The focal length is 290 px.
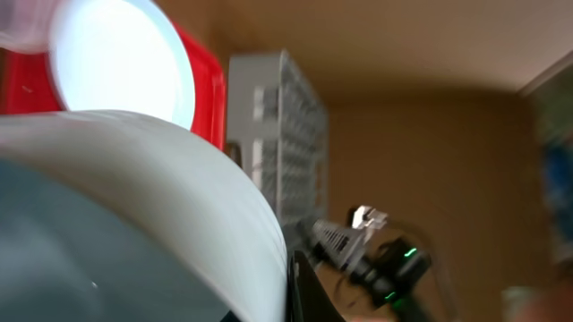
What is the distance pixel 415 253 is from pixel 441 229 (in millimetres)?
476

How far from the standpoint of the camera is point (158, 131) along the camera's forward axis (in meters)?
0.08

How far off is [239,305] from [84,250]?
8.3 cm

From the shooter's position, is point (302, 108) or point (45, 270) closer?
point (45, 270)

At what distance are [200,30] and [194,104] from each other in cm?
13.3

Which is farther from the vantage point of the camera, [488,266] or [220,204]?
[488,266]

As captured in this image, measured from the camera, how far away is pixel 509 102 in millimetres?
876

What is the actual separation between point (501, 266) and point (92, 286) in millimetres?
1076

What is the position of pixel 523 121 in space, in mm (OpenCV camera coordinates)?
(710, -123, 865)

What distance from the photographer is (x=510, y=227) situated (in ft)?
2.83

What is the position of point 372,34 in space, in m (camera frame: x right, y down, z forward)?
(0.192, -0.287, 0.649)

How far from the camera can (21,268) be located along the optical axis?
98 mm

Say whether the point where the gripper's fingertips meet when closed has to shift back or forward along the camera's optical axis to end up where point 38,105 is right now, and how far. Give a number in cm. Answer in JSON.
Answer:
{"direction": "forward", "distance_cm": 13.1}

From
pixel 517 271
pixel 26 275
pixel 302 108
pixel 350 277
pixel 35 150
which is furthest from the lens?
pixel 517 271

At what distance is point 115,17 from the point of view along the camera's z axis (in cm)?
29.0

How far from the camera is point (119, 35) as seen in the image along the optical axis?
0.968 ft

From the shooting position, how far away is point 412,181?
3.063ft

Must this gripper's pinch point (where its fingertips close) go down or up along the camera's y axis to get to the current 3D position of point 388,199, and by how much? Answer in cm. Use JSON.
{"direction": "down", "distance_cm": 8.7}

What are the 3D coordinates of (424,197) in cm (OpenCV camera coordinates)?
(43.7, 11.2, 92.1)

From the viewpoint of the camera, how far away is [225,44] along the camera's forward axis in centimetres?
51.7

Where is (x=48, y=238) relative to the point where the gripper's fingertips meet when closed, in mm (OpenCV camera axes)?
(-84, -7, 7)

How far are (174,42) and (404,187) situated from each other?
31.91 inches

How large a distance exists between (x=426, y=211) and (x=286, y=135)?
1.988 feet

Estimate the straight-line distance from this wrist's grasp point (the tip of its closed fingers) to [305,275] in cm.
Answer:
2.4

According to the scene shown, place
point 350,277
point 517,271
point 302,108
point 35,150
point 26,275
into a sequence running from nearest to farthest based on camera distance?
point 35,150, point 26,275, point 350,277, point 302,108, point 517,271

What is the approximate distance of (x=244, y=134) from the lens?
0.52 m
